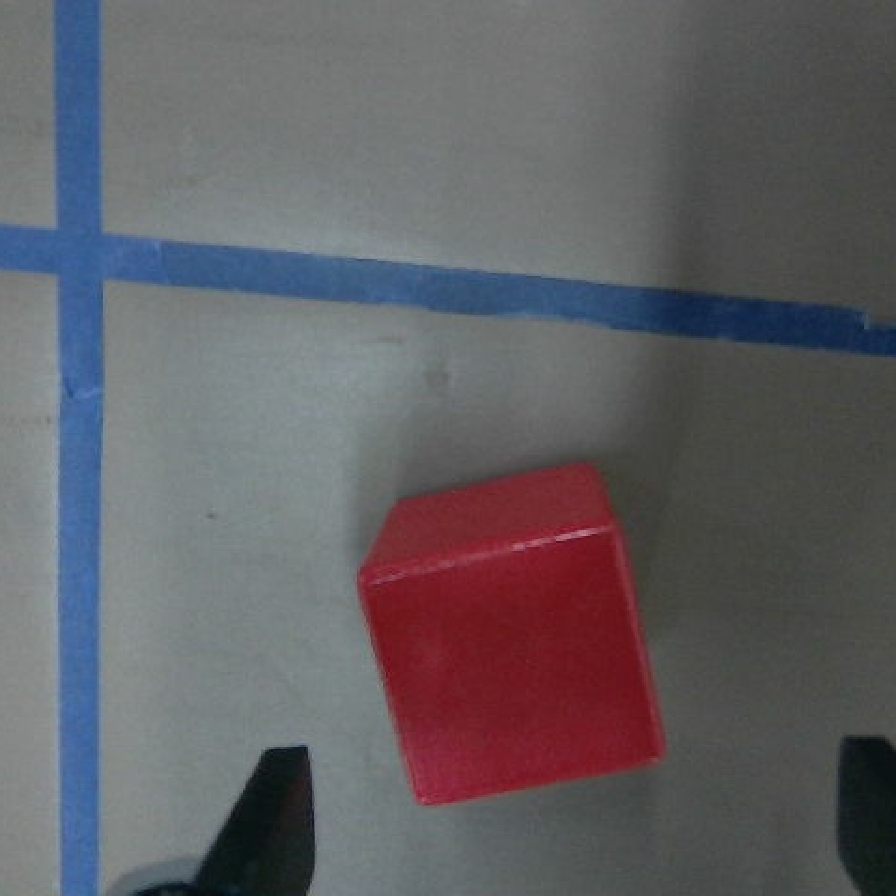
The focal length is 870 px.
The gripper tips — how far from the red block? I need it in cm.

2.6

